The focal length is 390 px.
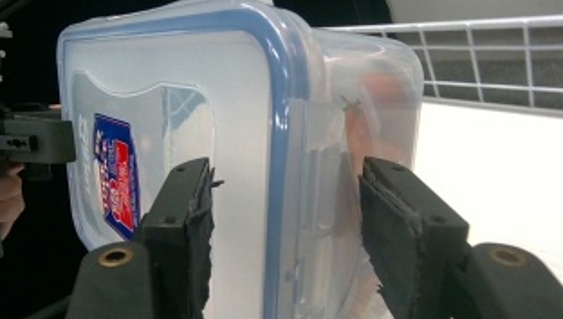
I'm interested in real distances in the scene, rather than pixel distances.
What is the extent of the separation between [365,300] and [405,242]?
6.6 cm

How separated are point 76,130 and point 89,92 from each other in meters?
0.038

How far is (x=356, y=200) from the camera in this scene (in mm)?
106

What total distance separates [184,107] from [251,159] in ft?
0.168

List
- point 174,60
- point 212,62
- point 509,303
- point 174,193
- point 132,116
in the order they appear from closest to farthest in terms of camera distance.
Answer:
point 509,303, point 174,193, point 212,62, point 174,60, point 132,116

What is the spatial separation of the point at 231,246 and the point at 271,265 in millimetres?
22

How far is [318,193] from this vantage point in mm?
90

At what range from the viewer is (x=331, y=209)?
9.5 centimetres

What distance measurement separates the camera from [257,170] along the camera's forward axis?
9.5 centimetres

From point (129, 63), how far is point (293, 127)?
4.76 inches

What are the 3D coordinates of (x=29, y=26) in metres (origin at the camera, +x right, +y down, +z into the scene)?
(-0.619, -0.329, 0.923)

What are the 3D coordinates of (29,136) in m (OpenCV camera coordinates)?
(-0.140, -0.013, 0.207)

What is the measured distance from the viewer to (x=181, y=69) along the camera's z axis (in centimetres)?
13.1

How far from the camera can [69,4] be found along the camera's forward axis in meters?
0.980

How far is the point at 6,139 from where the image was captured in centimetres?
20.7

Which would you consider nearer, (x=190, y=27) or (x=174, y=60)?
(x=190, y=27)

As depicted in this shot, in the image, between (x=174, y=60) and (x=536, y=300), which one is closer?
(x=536, y=300)

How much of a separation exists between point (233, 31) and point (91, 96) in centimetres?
15.5

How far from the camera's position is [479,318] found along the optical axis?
6.6 cm

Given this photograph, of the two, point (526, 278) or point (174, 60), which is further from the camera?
point (174, 60)

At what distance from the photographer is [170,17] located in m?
0.129

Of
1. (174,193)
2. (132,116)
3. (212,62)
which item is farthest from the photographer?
(132,116)

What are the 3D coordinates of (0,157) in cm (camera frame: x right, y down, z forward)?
(-16.3, -0.1, 21.6)
